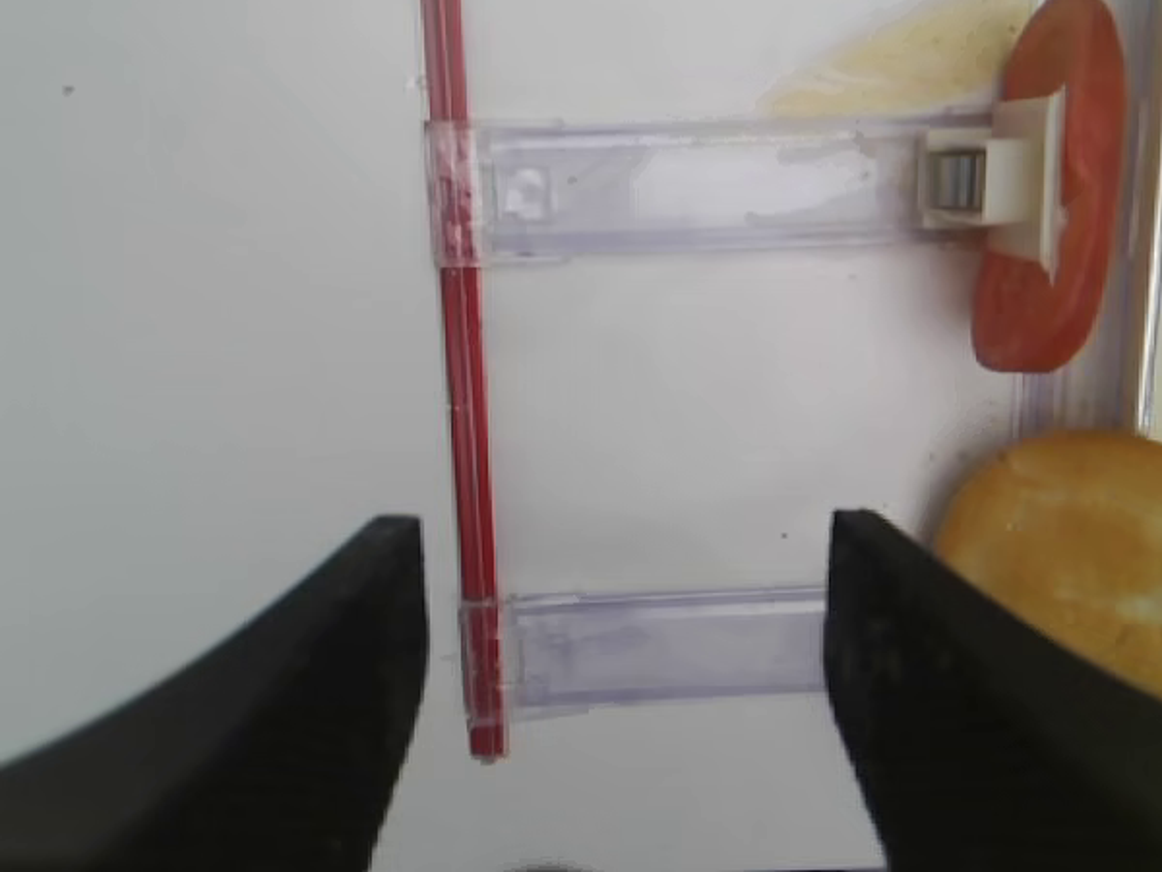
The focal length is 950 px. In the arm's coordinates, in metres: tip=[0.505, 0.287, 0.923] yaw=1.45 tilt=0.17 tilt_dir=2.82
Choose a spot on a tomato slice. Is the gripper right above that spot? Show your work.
Tomato slice: at (1035, 320)
Going straight down, the gripper lands at: (602, 347)
Gap right in the picture ≈ 0.101 m
Gap up in the picture ≈ 0.015 m
Picture right, in the arm's axes = (cos(yaw), sin(yaw)) = (cos(1.45), sin(1.45)) = (0.121, 0.993)
Picture up, in the arm's axes = (-sin(yaw), cos(yaw)) = (-0.993, 0.121)
Move = gap right × picture right + gap up × picture up = 0.101 × (0.121, 0.993) + 0.015 × (-0.993, 0.121) = (-0.003, 0.102) m
Goal = tip + move = (0.505, 0.287) + (-0.003, 0.102) = (0.502, 0.389) m
Length of the move = √((-0.003)² + 0.102²) = 0.102 m
Lined up (within 0.02 m)? 0.102 ≥ 0.02, so no
